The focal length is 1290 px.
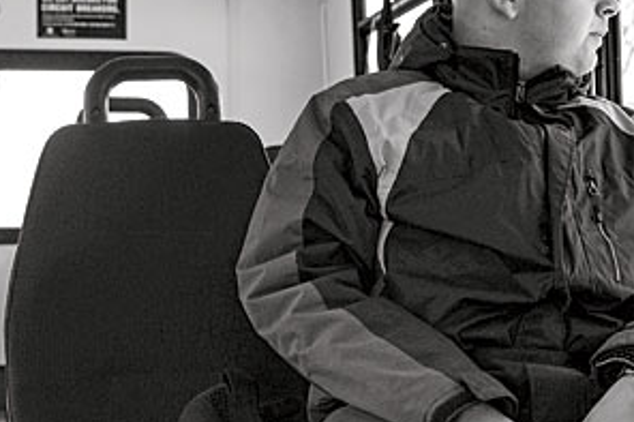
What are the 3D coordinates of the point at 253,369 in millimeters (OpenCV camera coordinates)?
(-116, 290, 2348)

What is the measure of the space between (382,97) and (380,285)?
31cm

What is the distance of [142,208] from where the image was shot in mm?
2379

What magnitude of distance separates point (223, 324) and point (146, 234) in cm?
22

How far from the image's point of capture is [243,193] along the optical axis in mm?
2430

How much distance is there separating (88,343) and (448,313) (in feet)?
2.29

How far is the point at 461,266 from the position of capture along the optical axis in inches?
76.7

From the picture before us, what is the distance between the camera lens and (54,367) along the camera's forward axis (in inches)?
88.1

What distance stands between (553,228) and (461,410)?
367mm

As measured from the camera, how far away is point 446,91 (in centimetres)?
208

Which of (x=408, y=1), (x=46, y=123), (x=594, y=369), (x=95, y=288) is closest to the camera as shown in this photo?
(x=594, y=369)

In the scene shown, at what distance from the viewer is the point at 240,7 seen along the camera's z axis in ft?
18.3

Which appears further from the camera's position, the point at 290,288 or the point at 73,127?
the point at 73,127

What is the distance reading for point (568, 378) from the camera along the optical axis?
1.87 metres

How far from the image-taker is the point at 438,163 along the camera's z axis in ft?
6.49

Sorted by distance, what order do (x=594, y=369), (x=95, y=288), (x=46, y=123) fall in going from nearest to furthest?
(x=594, y=369) → (x=95, y=288) → (x=46, y=123)

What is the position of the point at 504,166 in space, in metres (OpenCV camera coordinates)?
(0.29, -0.07, 1.98)

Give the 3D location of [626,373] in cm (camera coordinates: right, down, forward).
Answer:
(44, 23, 183)

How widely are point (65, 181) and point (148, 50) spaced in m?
3.14

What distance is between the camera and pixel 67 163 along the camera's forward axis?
2351 millimetres

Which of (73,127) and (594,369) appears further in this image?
(73,127)

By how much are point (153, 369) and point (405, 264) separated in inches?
23.1

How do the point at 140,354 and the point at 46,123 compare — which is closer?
the point at 140,354
